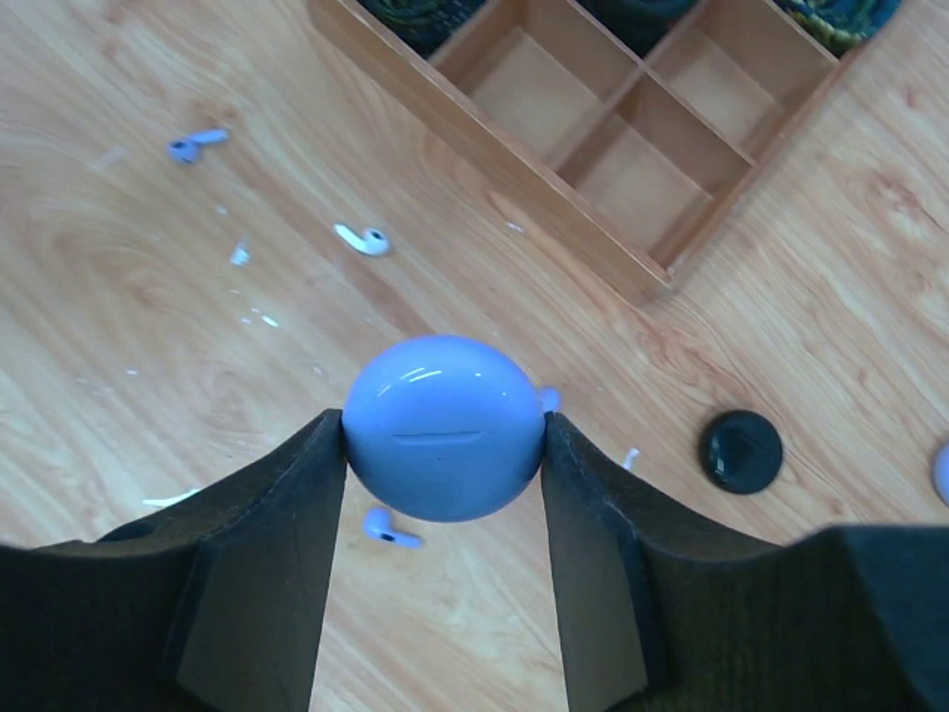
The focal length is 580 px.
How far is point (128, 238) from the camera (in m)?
0.321
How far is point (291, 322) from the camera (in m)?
0.326
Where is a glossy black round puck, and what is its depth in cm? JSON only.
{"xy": [739, 445], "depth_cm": 32.5}
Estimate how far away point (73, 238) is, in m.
0.318
